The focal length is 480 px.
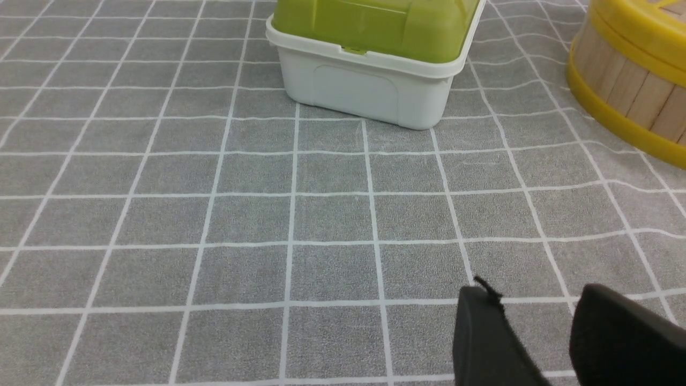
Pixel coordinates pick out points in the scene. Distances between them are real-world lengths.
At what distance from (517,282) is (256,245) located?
139 mm

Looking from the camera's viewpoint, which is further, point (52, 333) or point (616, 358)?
point (52, 333)

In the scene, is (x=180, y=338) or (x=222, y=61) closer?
(x=180, y=338)

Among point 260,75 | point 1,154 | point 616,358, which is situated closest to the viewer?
point 616,358

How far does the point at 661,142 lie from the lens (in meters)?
0.310

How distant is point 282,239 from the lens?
0.885ft

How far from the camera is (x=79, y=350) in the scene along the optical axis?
0.716 ft

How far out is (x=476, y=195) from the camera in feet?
0.972

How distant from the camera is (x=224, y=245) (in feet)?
0.872

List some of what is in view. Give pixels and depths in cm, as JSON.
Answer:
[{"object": "steamer basket", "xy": [633, 96], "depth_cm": 31.3}]

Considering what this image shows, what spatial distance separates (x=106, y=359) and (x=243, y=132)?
0.177 metres

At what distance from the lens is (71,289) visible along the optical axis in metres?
0.242

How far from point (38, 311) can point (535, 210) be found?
268 millimetres

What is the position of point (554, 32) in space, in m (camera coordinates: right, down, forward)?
(0.199, -0.158, 0.462)

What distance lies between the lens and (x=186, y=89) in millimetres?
383

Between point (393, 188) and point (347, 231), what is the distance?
4.7 centimetres

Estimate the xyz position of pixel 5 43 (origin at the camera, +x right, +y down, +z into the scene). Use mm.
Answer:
(-303, -139, 431)

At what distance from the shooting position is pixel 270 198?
0.963 ft
